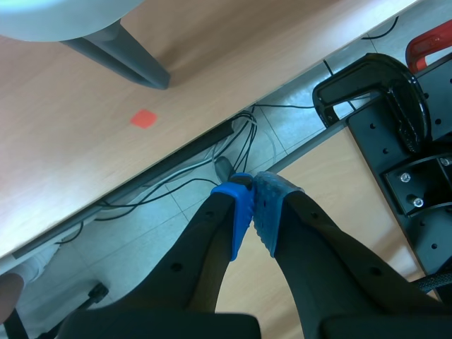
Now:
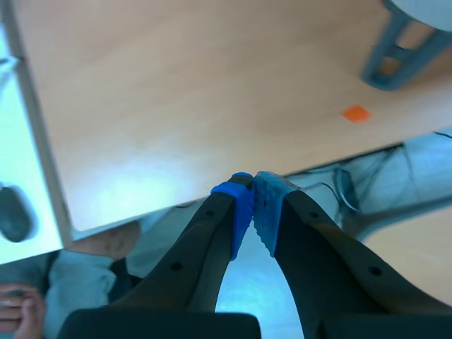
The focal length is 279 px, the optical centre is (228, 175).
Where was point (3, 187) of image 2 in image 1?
out of view
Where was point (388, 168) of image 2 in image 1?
[260, 144]
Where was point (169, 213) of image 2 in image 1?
[58, 251]
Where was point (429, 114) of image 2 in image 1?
[210, 105]
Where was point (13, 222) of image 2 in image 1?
out of view
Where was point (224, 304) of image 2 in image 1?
hidden
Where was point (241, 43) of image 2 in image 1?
out of view
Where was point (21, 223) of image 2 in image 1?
out of view
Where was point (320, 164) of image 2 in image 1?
[126, 179]
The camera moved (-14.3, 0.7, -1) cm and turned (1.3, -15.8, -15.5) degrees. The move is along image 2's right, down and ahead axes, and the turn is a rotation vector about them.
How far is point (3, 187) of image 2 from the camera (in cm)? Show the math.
Same point in image 1: out of view, so can't triangulate
Depth by eye ≈ 51.9 cm
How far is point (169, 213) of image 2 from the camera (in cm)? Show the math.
Same point in image 1: (58, 251)
Lens distortion: small
Corrected for the turn = (58, 251) rotated by (-1.3, 15.8, 15.5) degrees = (136, 215)
Disparity in x = 136 − 169 = -33 px
Pixels from centre = 136 − 228 = -92 px
Depth = (focal length × move right − pixels from centre × move ahead) / disparity = (279 × (-14.3) − (-92) × (-1)) / (-33) = (-3989.7 − 92) / (-33) = -4081.7 / (-33) = 123.7 cm
